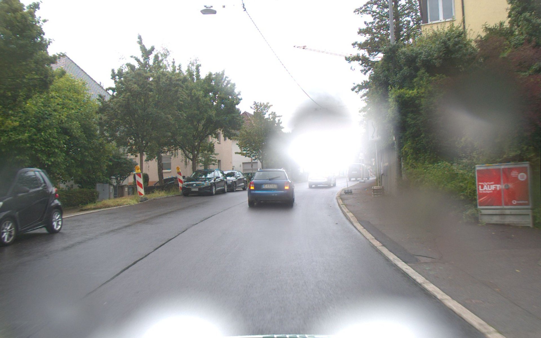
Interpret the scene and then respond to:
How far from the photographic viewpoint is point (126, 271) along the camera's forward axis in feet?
21.5

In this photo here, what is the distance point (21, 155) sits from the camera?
65.0 feet

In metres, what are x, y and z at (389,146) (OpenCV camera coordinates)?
(5.12, -0.86, 20.33)

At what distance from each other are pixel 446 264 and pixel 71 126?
19.4 meters

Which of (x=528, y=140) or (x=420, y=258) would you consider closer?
(x=420, y=258)

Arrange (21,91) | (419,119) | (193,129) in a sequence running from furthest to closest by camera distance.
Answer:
1. (193,129)
2. (419,119)
3. (21,91)

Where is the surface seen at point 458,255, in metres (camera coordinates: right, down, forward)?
(3.02, 1.40, 7.47)

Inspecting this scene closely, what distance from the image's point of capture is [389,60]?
656 inches

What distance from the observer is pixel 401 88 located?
17.1 metres

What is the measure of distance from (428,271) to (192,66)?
32.3m

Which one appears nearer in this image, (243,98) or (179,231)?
(179,231)

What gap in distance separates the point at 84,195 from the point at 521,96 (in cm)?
2151

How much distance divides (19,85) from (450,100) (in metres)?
11.5

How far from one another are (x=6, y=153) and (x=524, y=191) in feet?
64.3

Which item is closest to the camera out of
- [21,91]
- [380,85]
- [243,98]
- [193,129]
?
[21,91]

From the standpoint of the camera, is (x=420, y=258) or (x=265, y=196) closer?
(x=420, y=258)

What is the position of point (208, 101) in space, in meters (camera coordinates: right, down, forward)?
(-4.35, -4.08, 30.00)

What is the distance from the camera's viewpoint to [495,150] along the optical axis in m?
10.9

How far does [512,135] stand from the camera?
10368 millimetres

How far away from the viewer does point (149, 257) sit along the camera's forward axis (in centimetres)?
745

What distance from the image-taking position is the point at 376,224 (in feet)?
36.5

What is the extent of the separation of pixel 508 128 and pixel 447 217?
2.53 m

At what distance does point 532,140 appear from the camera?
10.1 m
